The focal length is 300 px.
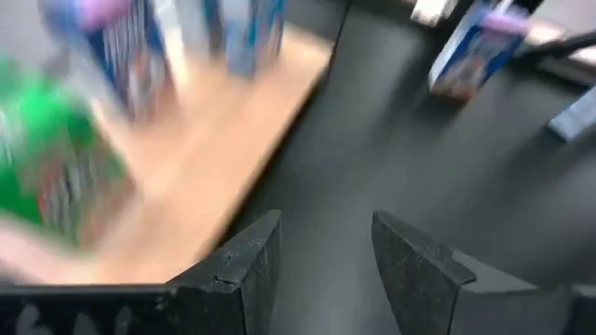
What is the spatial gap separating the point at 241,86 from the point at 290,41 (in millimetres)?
115

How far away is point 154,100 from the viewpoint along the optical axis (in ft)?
1.060

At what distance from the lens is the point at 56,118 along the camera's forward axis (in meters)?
0.174

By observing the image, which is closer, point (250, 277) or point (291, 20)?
point (250, 277)

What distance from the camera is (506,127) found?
0.464 metres

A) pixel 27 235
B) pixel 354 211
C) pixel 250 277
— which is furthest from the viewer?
pixel 354 211

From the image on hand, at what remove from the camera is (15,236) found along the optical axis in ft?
0.815

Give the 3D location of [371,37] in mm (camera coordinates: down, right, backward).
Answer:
(-236, 125, -534)

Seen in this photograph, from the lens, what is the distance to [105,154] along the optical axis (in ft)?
0.719

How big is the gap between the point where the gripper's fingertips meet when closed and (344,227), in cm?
24.0

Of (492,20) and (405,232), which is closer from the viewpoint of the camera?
(405,232)

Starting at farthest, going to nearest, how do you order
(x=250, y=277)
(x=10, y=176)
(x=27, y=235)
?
(x=27, y=235) > (x=10, y=176) > (x=250, y=277)

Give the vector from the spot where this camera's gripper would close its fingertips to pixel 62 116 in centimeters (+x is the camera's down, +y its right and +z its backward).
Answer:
(-5.1, -15.1, -6.7)

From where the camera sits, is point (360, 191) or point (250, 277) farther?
point (360, 191)

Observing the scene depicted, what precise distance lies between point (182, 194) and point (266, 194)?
0.313ft

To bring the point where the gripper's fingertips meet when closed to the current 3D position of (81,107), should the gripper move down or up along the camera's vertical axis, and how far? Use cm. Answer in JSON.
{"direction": "up", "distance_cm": 5.9}

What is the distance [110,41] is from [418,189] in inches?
14.18

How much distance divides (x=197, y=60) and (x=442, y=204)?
0.359 m

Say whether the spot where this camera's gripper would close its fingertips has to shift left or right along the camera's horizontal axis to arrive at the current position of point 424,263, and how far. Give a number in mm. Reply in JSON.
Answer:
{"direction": "right", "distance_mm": 19}

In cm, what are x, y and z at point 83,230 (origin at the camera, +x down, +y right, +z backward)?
(4.6, -16.6, -22.8)

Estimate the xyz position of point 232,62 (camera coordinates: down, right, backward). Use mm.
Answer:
(-132, -84, -368)

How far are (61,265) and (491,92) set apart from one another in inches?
24.03

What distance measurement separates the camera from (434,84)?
1.530ft

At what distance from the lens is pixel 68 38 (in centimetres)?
22.5

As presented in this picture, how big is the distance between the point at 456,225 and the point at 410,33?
1.232 feet

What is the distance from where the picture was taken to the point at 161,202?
282 mm

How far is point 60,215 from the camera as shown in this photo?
20.2 centimetres
